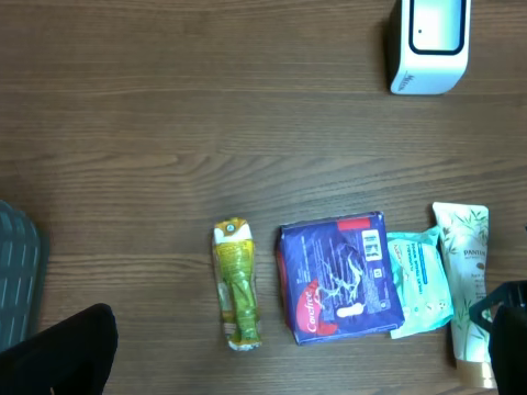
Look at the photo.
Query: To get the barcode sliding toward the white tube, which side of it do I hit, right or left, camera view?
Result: left
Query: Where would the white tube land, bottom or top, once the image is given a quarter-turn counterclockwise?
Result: top
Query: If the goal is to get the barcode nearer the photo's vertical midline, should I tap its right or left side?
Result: right
